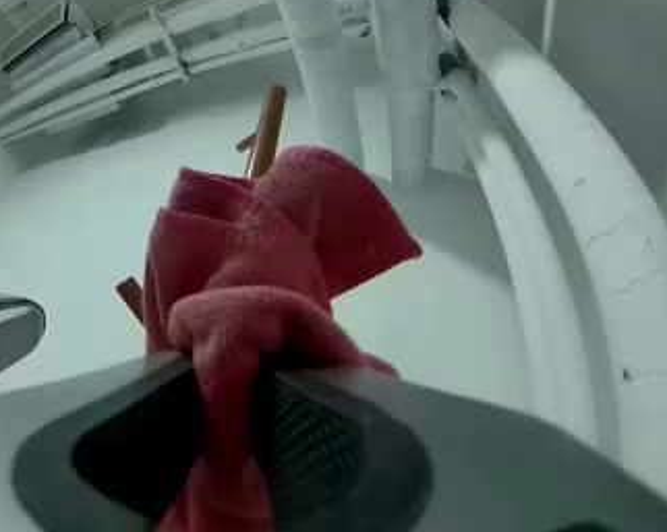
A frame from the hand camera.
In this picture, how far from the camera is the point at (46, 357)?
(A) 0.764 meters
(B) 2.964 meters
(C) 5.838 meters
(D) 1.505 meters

A

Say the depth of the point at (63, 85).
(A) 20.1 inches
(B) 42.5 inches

B

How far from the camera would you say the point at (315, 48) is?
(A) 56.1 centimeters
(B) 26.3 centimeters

A

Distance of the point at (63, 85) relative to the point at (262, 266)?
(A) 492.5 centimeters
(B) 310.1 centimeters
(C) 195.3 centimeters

C

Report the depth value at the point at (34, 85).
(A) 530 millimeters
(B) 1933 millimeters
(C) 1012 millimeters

C

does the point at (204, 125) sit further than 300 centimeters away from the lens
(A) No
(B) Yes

A

